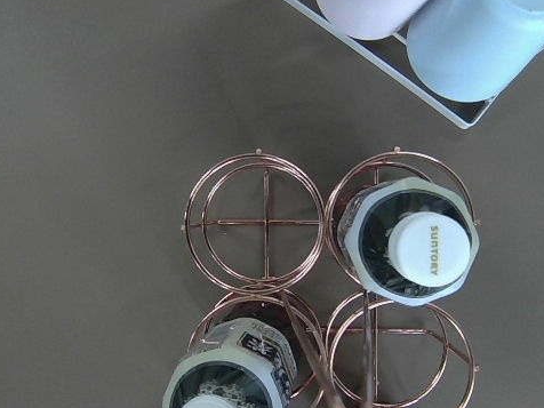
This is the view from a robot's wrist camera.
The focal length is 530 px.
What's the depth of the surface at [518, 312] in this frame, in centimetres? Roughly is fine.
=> Estimated at 43 centimetres.
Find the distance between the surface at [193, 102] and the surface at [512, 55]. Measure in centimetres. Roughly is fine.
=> roughly 25 centimetres
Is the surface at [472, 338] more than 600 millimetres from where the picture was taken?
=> no
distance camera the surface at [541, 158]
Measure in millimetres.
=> Close to 433 millimetres.
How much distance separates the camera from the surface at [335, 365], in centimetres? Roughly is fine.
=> It's 44 centimetres away.
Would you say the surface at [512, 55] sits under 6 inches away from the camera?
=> no
